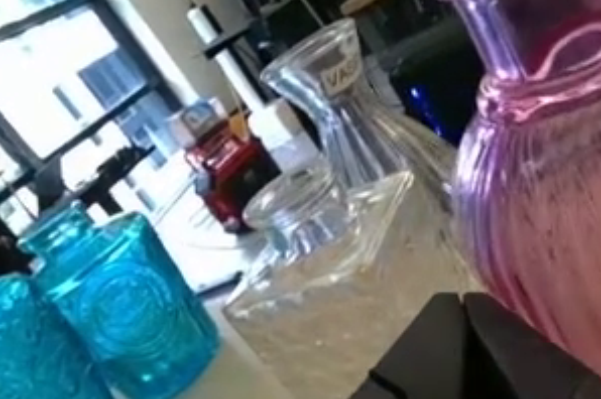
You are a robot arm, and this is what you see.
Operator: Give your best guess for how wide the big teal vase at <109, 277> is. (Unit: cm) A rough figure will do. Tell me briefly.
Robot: The big teal vase at <109, 277> is roughly 5cm across.
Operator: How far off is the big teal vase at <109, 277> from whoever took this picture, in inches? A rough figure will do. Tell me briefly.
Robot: The estimated depth of the big teal vase at <109, 277> from the camera is 11in.
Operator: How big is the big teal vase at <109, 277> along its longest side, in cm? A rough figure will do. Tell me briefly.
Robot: The maximum extent of the big teal vase at <109, 277> is roughly 10cm.
